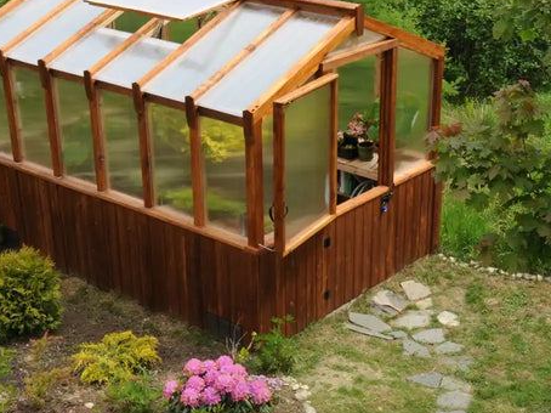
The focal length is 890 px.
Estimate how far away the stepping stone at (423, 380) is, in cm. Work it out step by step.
Opposite edges: (409, 377), (442, 377)
Physical span ≈ 32.0 cm
Span in the image = 442 − 409 = 33 px
Depth = focal length × physical span ÷ span in the image = 890 × 32.0 ÷ 33 = 863.0 cm
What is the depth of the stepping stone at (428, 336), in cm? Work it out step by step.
Opposite edges: (412, 337), (443, 332)
Physical span ≈ 33.4 cm
Span in the image = √((443 − 412)² + (337 − 332)²) = 31 px
Depth = focal length × physical span ÷ span in the image = 890 × 33.4 ÷ 31 = 958.9 cm
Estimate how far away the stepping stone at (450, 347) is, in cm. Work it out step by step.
Opposite edges: (436, 347), (462, 348)
Physical span ≈ 27.0 cm
Span in the image = √((462 − 436)² + (348 − 347)²) = 26 px
Depth = focal length × physical span ÷ span in the image = 890 × 27.0 ÷ 26 = 924.2 cm
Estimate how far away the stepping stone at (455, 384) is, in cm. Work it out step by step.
Opposite edges: (441, 381), (471, 390)
Physical span ≈ 29.1 cm
Span in the image = √((471 − 441)² + (390 − 381)²) = 31 px
Depth = focal length × physical span ÷ span in the image = 890 × 29.1 ÷ 31 = 835.5 cm
